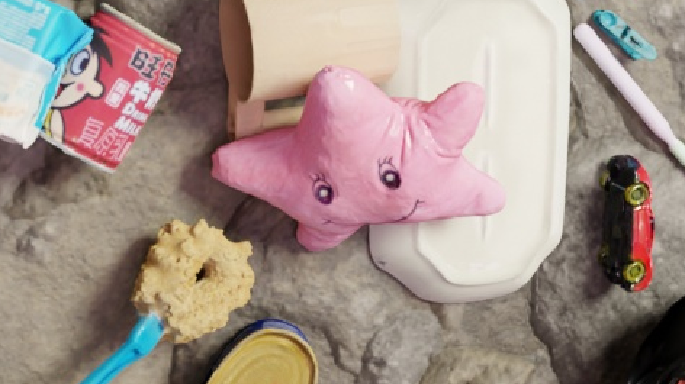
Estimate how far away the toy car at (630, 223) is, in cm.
102.2
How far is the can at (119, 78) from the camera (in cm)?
86.4
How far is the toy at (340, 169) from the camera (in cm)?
89.2
